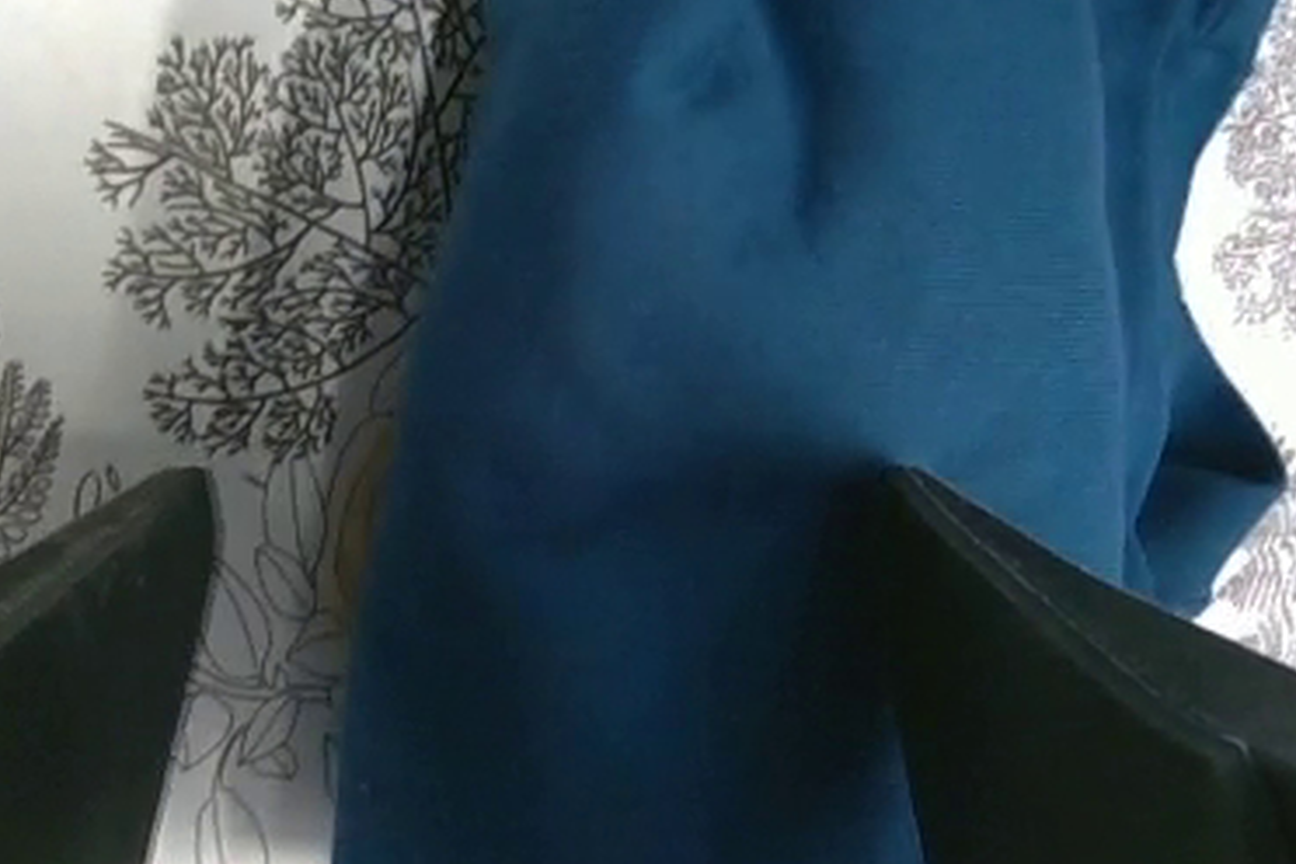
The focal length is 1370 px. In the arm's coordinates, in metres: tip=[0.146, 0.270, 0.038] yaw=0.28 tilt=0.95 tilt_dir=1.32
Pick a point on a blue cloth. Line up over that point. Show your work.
Blue cloth: pixel (869, 67)
Going straight down, the gripper lands at: (535, 501)
Error right in the picture ≈ 0.029 m
Error up in the picture ≈ 0.047 m
Picture right, in the arm's axes = (cos(yaw), sin(yaw)) = (cos(0.28), sin(0.28)) = (0.961, 0.276)
Picture up, in the arm's axes = (-sin(yaw), cos(yaw)) = (-0.276, 0.961)
Move = error right * picture right + error up * picture up = 0.029 * (0.961, 0.276) + 0.047 * (-0.276, 0.961) = (0.015, 0.053) m
Goal = tip + move = (0.146, 0.270) + (0.015, 0.053) = (0.161, 0.323) m
Distance to move = sqrt(0.015^2 + 0.053^2) = 0.055 m
Lined up before the move (within 0.02 m)? 0.055 >= 0.02, so no
